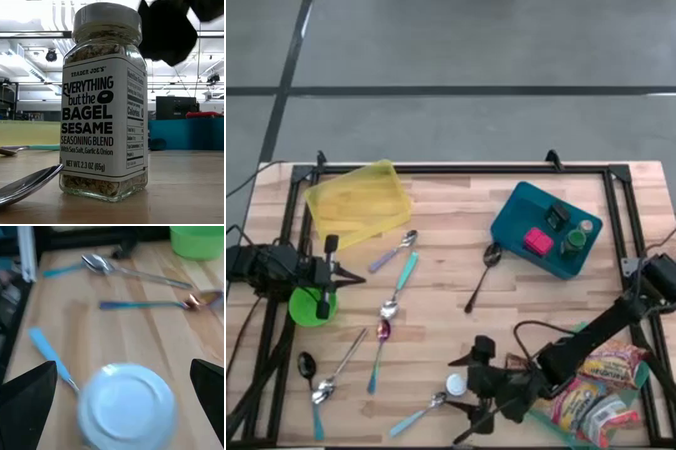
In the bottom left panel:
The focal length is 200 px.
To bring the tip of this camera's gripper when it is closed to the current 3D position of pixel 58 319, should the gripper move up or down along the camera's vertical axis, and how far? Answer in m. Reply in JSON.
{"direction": "up", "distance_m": 0.045}

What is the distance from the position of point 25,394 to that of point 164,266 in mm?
363

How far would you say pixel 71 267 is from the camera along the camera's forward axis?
0.394 m

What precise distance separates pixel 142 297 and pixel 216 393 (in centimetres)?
24.1

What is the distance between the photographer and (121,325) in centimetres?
27.9

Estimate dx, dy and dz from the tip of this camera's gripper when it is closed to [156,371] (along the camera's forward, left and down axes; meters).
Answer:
(0.119, -0.041, 0.019)

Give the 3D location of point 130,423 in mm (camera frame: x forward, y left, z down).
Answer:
(87, -8, 37)

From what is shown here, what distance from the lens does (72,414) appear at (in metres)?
0.200

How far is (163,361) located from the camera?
237 mm

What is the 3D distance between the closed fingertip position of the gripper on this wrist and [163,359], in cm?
13.9

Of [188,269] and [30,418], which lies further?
[188,269]

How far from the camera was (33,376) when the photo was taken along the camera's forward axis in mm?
86

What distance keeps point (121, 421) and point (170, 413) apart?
0.075 ft

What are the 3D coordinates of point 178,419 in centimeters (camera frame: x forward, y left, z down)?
(19.4, -6.4, 7.8)

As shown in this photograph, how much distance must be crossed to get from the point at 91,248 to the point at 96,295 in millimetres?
177

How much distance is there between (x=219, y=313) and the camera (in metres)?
0.285

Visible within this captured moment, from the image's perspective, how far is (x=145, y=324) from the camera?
0.278 m

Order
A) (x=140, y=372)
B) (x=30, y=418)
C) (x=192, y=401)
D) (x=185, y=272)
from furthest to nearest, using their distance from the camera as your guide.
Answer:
1. (x=185, y=272)
2. (x=192, y=401)
3. (x=140, y=372)
4. (x=30, y=418)

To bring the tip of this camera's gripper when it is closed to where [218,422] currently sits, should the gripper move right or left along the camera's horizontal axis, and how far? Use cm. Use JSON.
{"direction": "right", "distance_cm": 4.0}

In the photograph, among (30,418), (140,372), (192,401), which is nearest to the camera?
(30,418)

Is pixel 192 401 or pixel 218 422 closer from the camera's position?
pixel 218 422

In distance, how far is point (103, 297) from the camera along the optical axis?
324 mm

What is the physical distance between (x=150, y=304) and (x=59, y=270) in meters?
0.197

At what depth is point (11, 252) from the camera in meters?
0.437

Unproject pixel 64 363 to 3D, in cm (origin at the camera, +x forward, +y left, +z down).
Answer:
(24.2, 5.7, 3.0)

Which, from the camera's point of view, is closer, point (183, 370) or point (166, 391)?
point (166, 391)

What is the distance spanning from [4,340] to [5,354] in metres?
0.027
